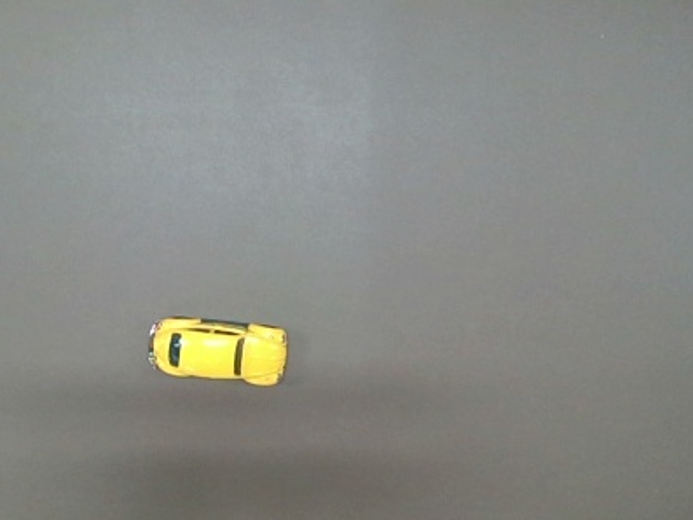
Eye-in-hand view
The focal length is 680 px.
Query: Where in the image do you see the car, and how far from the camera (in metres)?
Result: <215, 349>, 0.51 meters
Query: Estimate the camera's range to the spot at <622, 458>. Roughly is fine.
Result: 0.59 meters
